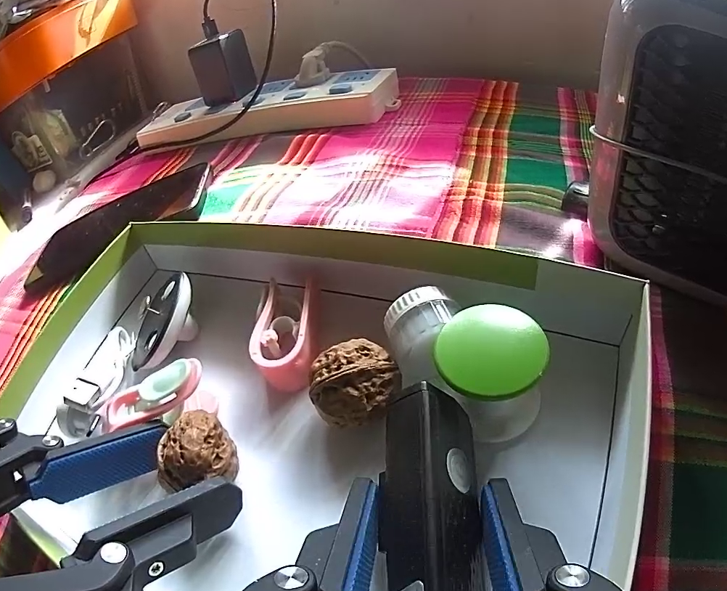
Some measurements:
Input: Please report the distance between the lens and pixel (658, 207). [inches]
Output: Roughly 5 in
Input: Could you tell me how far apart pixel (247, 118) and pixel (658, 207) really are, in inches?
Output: Roughly 13 in
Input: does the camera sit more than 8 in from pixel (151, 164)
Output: Yes
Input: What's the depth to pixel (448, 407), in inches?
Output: Roughly 5 in
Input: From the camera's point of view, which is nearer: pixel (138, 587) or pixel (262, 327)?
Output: Pixel (138, 587)
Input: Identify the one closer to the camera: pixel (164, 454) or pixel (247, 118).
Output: Pixel (164, 454)
